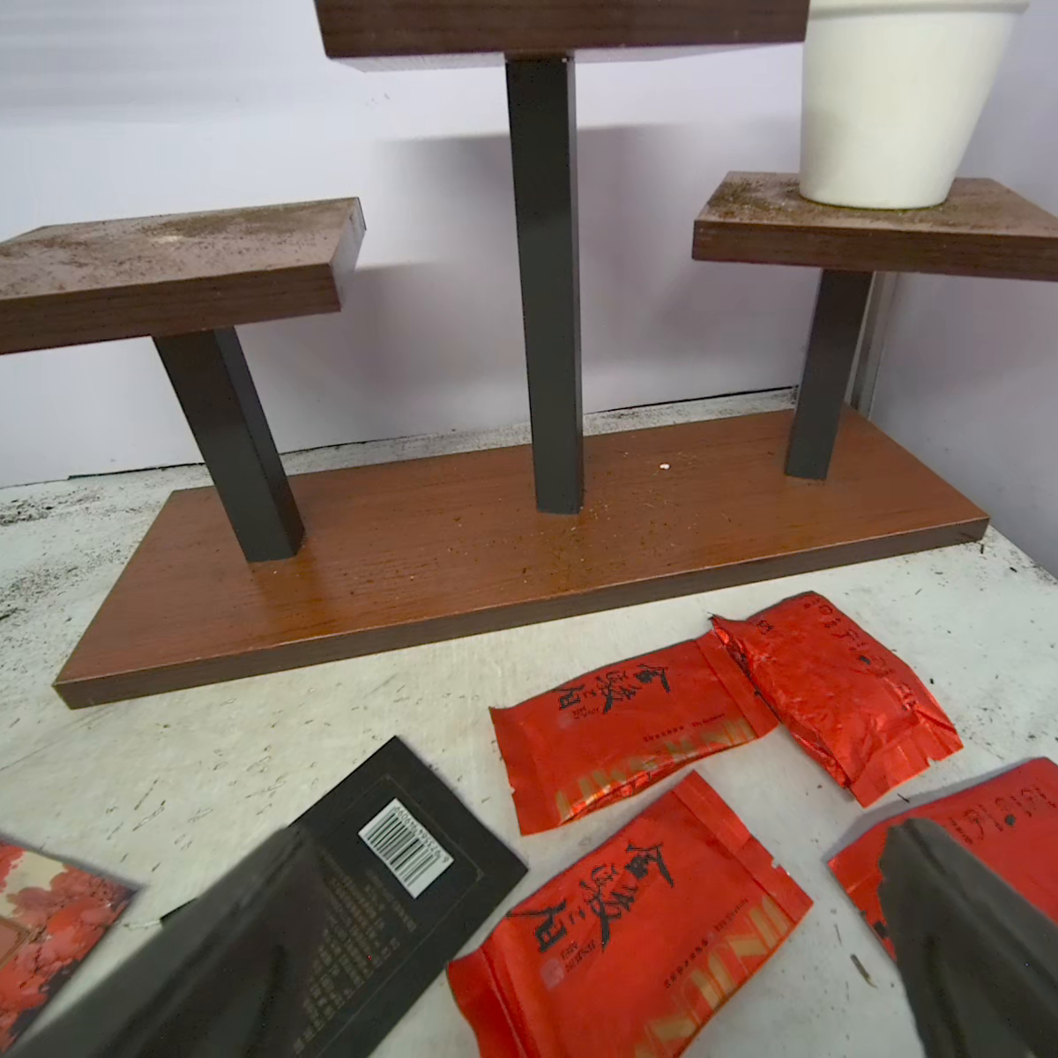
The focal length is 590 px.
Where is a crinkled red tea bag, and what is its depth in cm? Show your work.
Position in the image: (592, 740)
Endpoints: (507, 774), (749, 682)
Span in pixels = sqrt((749 - 507)**2 + (774 - 682)**2) = 259 px
Actual span ~ 10.6 cm
Depth = focal length * actual span / span in pixels = 590 * 10.6 / 259 = 24.1 cm
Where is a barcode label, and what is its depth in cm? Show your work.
Position in the image: (392, 835)
Endpoints: (375, 816), (434, 879)
Span in pixels = sqrt((434 - 375)**2 + (879 - 816)**2) = 86 px
Actual span ~ 3.2 cm
Depth = focal length * actual span / span in pixels = 590 * 3.2 / 86 = 22.0 cm
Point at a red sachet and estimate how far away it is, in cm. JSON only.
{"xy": [604, 972], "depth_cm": 16.9}
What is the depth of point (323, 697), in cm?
26.6
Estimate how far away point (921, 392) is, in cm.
42.4
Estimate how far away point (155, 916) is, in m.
0.195
